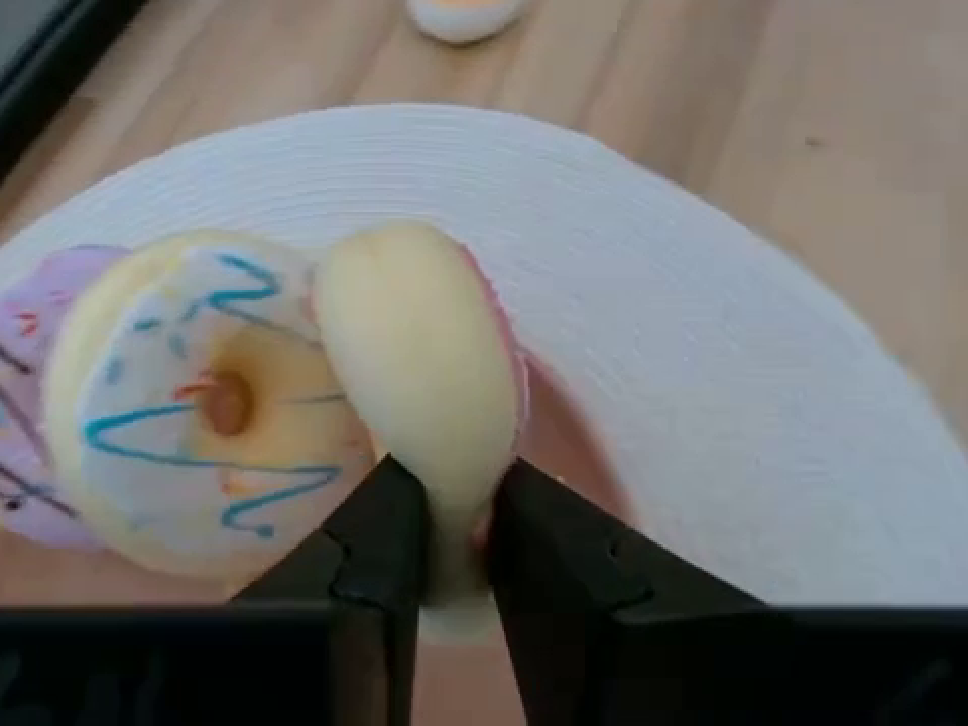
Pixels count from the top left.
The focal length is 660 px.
* **up-down alignment to the pink-frosted donut, tool frame:** Up by 2 centimetres
